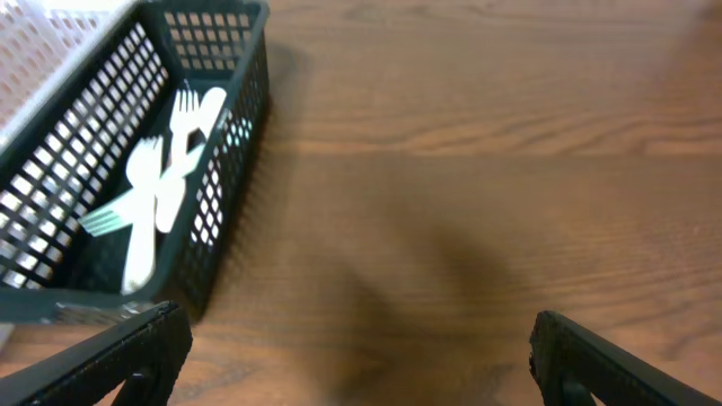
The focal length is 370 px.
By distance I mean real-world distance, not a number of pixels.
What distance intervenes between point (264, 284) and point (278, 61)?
27.8 centimetres

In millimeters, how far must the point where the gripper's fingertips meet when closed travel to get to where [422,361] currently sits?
157

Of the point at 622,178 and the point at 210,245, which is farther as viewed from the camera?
the point at 622,178

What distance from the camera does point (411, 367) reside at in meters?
0.229

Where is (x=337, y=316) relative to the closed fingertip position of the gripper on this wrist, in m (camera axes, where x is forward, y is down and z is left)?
(0.153, 0.043, 0.013)

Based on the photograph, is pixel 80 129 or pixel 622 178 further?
pixel 622 178

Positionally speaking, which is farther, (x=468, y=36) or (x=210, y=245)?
(x=468, y=36)

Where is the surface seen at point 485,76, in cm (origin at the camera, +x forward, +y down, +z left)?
(41.0, -14.1, -14.4)

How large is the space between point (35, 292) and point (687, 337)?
37.2 cm

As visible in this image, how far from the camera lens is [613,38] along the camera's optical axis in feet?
1.502

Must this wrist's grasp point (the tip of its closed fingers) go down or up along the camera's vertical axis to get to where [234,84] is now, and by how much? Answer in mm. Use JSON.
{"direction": "up", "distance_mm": 119}

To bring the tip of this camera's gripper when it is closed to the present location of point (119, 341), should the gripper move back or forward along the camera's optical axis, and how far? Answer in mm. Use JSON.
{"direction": "back", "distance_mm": 21}

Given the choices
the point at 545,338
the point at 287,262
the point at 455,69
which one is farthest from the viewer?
the point at 455,69

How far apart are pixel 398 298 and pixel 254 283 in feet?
0.338

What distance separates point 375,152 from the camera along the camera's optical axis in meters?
0.339

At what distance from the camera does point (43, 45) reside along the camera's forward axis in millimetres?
364

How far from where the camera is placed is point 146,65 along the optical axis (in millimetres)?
344

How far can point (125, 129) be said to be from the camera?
32.1 cm

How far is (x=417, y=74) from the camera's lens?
410mm

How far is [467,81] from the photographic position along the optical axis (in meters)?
0.403

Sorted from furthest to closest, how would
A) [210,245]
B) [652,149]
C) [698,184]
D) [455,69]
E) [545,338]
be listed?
1. [455,69]
2. [652,149]
3. [698,184]
4. [210,245]
5. [545,338]

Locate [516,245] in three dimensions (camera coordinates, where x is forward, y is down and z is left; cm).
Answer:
(28.1, 3.4, -12.2)

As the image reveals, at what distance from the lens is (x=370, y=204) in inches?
11.93

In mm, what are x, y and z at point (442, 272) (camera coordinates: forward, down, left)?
(267, 52, -62)

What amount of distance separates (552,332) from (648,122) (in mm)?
389

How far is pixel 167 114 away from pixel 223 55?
0.271 ft

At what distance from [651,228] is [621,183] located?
0.046 metres
